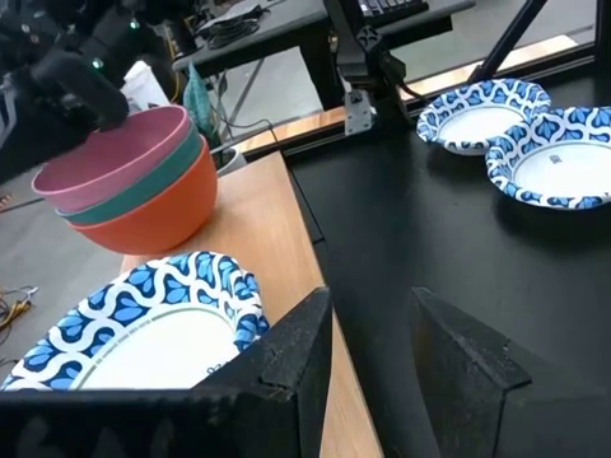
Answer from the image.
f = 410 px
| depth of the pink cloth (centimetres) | not in this picture |
| the green bowl distance from viewpoint (centimetres) | 36.2 |
| red bowl visible | yes |
